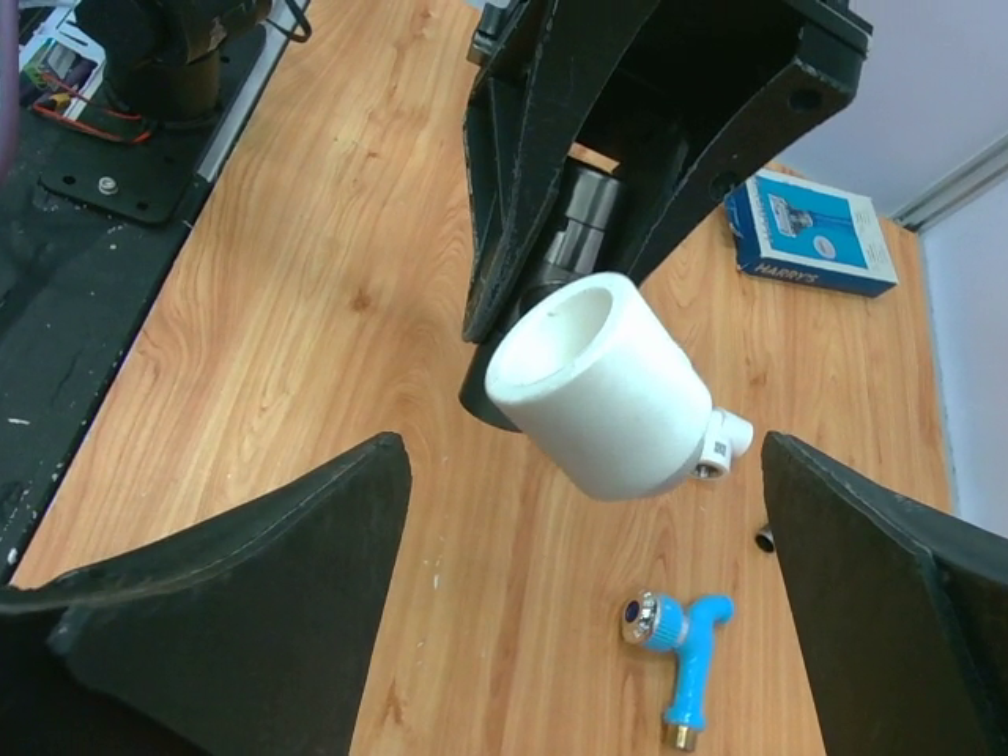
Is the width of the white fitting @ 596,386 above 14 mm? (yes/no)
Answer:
yes
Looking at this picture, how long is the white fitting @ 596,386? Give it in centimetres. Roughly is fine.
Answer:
Estimated 4 cm.
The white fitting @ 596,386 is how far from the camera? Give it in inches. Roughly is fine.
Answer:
Depth: 5 in.
